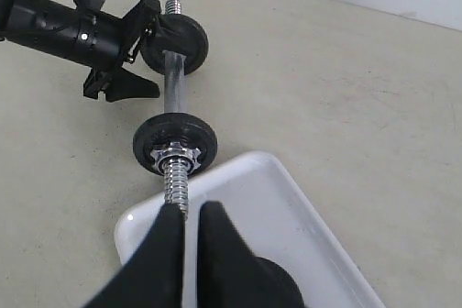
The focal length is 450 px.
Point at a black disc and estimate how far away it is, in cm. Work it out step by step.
Location: (173, 126)
Opposite edges: (133, 143), (216, 143)
Size in pixels = 216 - 133 = 83 px
True size ~ 8.9 cm
Depth = focal length * true size / size in pixels = 450 * 8.9 / 83 = 48.3 cm
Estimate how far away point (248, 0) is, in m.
0.72
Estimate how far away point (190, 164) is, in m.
0.48
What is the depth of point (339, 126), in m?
0.53
